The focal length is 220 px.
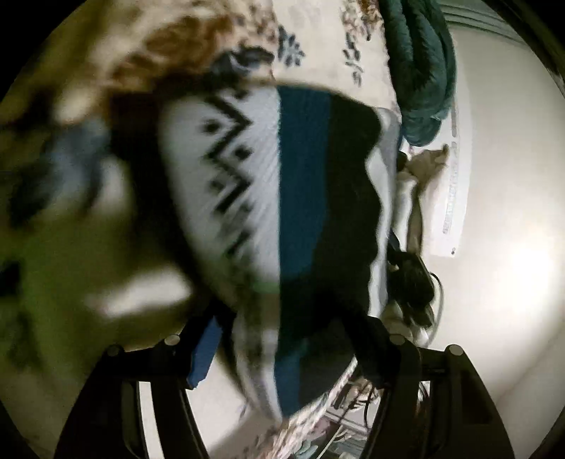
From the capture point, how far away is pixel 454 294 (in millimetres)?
1420

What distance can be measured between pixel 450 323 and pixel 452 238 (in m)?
0.93

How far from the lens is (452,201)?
3.829ft

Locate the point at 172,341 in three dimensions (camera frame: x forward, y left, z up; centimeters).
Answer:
(7.4, 4.7, -4.3)

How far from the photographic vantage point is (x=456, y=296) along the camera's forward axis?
4.641ft

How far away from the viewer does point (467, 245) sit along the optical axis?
1.24 m

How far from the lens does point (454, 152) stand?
1034mm

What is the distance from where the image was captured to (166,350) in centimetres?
6.8

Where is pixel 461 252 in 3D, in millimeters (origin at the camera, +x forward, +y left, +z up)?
(1288, -1401, -107)

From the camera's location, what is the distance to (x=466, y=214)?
46.42 inches

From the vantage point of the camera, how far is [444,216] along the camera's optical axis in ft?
4.05

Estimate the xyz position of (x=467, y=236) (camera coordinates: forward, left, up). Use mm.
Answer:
(1222, -1402, 21)

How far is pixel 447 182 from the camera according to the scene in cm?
114.2
